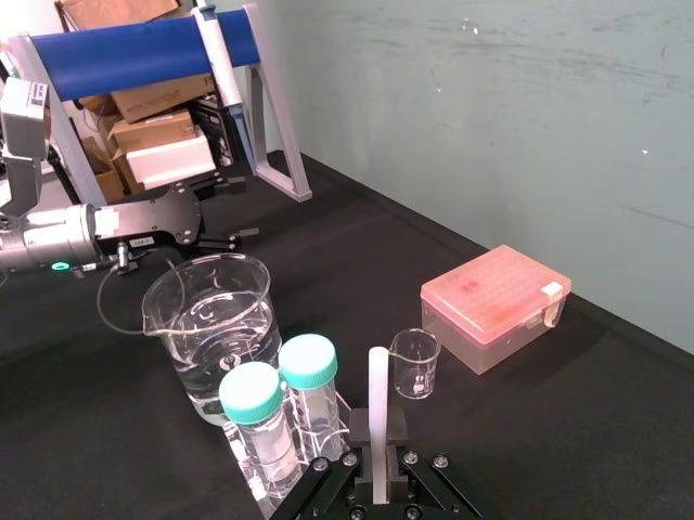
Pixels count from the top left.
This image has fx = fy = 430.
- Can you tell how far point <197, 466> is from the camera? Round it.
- 33cm.
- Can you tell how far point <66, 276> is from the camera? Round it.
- 57cm.
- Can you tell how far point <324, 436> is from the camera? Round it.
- 28cm.
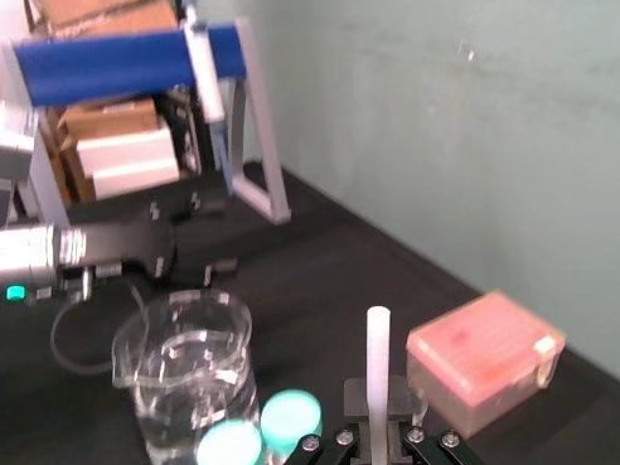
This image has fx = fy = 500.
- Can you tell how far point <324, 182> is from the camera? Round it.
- 136cm.
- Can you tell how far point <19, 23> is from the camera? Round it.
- 226cm.
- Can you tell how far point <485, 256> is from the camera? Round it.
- 93cm.
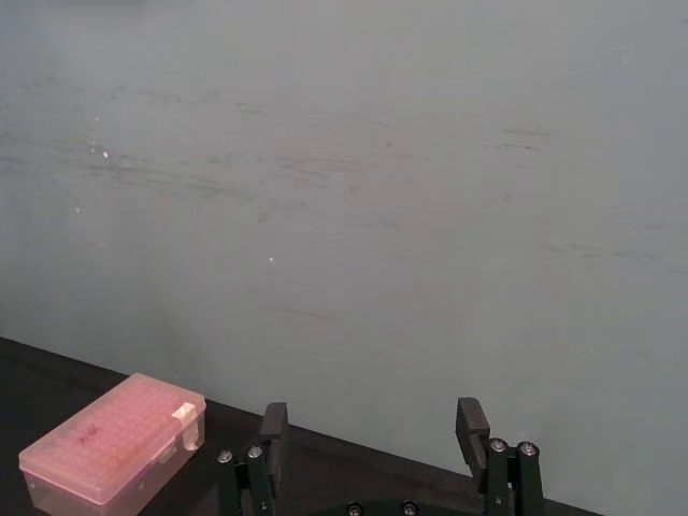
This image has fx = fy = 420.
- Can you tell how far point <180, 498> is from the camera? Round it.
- 35cm.
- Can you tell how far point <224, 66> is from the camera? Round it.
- 62cm.
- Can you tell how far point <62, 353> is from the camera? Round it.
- 96cm.
